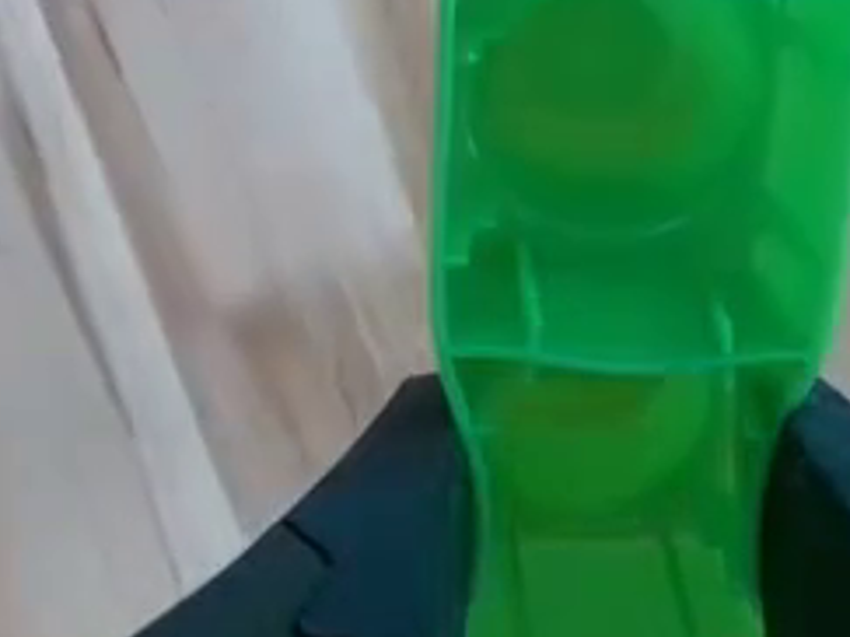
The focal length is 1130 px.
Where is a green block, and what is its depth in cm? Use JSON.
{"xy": [659, 50], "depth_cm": 8.4}
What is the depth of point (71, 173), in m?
0.18
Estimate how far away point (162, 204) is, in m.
0.18
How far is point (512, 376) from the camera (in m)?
0.09
